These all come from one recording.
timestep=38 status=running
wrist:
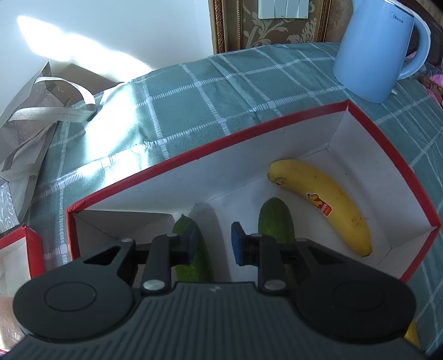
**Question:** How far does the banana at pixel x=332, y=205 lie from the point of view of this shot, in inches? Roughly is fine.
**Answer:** 8

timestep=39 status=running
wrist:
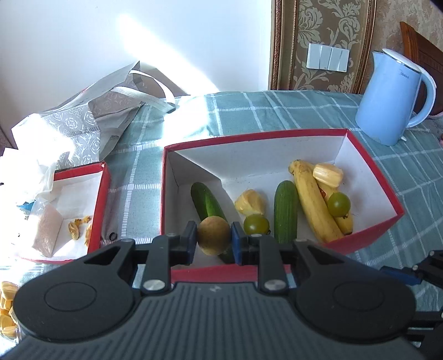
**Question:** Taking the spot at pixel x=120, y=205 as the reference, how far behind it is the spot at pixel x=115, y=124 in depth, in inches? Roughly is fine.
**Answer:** 5

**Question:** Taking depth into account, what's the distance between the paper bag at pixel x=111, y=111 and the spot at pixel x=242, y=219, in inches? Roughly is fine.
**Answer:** 18

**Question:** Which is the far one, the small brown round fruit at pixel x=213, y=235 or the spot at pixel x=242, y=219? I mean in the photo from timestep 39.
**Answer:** spot at pixel x=242, y=219

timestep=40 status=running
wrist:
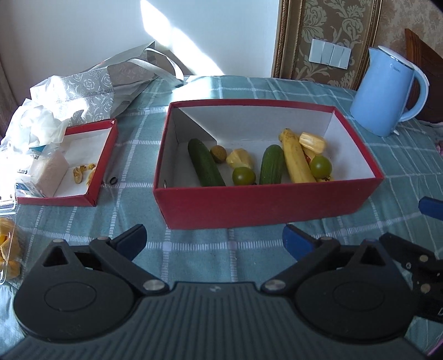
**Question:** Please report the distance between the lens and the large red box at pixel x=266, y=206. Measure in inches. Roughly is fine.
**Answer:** 10

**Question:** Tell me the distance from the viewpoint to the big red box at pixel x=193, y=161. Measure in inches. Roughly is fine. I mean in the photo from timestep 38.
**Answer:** 7

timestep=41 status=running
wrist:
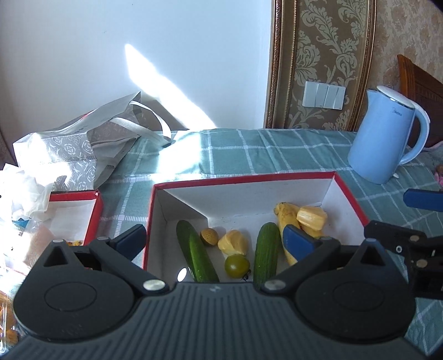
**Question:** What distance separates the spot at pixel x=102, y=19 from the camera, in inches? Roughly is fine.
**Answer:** 18

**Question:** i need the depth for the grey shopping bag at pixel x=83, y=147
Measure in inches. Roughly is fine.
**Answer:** 14

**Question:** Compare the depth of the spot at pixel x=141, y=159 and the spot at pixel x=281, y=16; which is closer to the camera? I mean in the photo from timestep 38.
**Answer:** spot at pixel x=141, y=159

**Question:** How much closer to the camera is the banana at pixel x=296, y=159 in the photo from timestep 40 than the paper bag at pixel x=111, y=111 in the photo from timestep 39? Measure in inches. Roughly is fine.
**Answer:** 8

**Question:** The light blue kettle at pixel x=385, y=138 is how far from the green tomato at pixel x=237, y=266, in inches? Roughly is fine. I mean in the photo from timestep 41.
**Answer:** 17

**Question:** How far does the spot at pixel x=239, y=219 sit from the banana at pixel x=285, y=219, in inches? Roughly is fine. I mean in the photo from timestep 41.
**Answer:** 3

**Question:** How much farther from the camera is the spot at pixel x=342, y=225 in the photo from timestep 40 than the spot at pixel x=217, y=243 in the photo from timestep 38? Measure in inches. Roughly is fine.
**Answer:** 3

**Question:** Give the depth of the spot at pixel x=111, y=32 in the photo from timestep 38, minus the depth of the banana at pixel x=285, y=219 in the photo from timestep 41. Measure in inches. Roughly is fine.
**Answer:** 3

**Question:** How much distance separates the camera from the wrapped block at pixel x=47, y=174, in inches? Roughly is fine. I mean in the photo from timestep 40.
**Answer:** 11

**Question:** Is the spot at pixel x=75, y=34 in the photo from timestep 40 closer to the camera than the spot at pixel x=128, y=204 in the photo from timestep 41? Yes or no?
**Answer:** No.

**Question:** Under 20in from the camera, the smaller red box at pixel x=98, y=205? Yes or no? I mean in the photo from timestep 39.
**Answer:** Yes.

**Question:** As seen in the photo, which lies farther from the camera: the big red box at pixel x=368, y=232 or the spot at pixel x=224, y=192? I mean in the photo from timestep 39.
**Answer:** spot at pixel x=224, y=192

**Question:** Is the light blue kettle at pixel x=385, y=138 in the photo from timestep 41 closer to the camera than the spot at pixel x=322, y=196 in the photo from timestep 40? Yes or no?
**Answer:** No.

